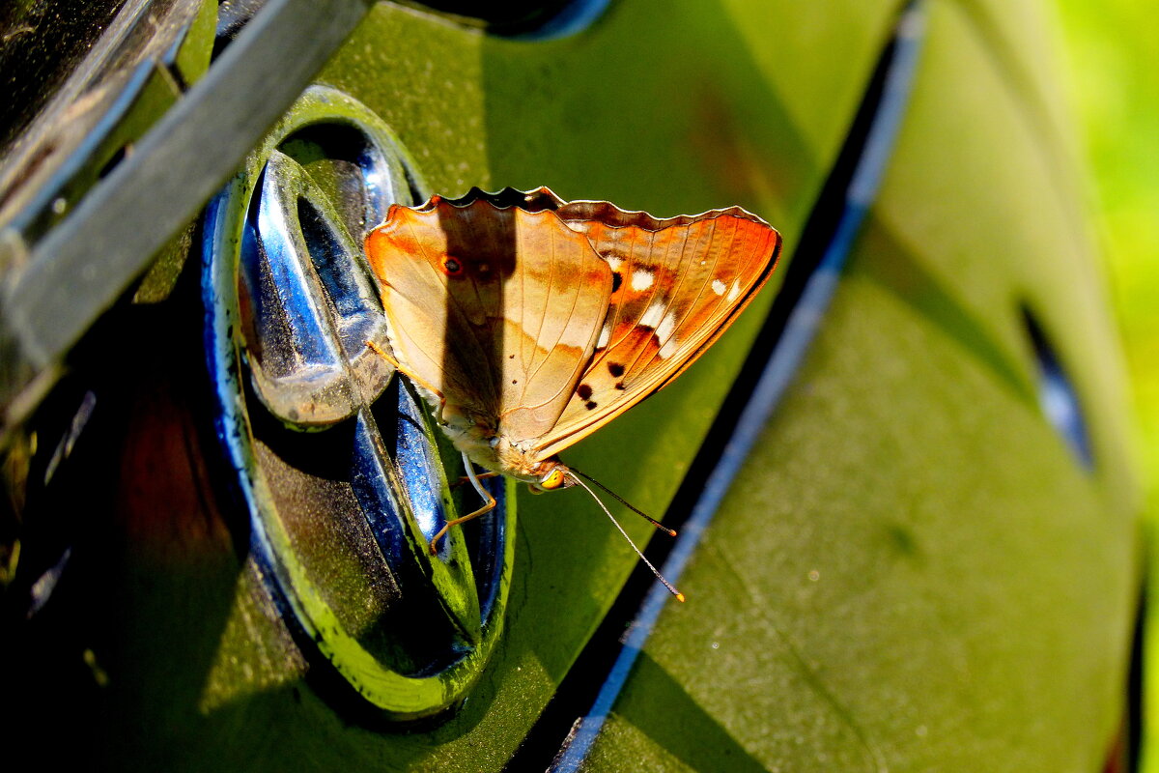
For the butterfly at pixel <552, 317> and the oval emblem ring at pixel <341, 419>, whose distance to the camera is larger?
I think the butterfly.
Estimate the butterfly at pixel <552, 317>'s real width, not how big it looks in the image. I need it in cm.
4.4 cm
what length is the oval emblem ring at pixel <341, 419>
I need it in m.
About 0.056 m.
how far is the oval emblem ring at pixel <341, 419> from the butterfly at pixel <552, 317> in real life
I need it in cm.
Close to 3.5 cm.
